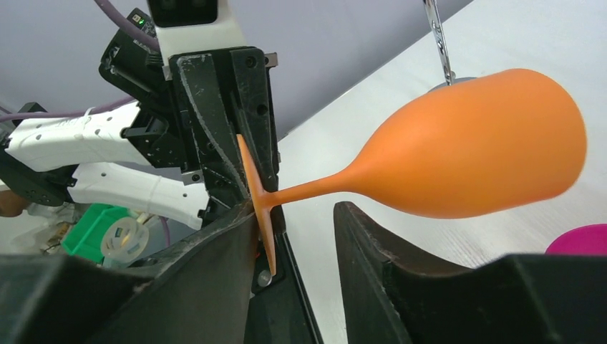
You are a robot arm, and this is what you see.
**Question:** How much extra distance from the camera does the point at (246, 20) have compared with the bowl at (583, 242)? [cm] Leave out the unit.
**Answer:** 39.5

**Question:** How much extra distance from the camera does the point at (570, 40) have compared with the point at (215, 266)? [cm] Leave out the unit.
**Answer:** 41.0

**Question:** How much extra distance from the camera does the point at (240, 122) have compared with the point at (399, 259)? [cm] Leave out the unit.
**Answer:** 12.6

**Question:** Between the bowl at (583, 242) and the point at (399, 259), what's the distance? [cm] Leave out the unit.
**Answer:** 22.8

**Question:** Using depth, how far is the point at (341, 152) from the point at (246, 20)? [cm] Leave out the unit.
**Answer:** 32.5

**Question:** is the point at (341, 152) closer than 81 centimetres to the camera
True or false?
**Answer:** true

